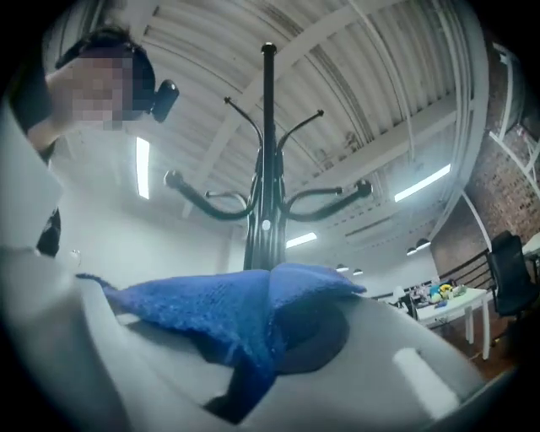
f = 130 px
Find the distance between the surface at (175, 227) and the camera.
2.52 meters

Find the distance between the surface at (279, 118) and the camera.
1.37 meters

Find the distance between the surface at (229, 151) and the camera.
1.74 meters

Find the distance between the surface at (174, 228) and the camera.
2.50 meters

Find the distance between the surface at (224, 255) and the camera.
3.08 meters

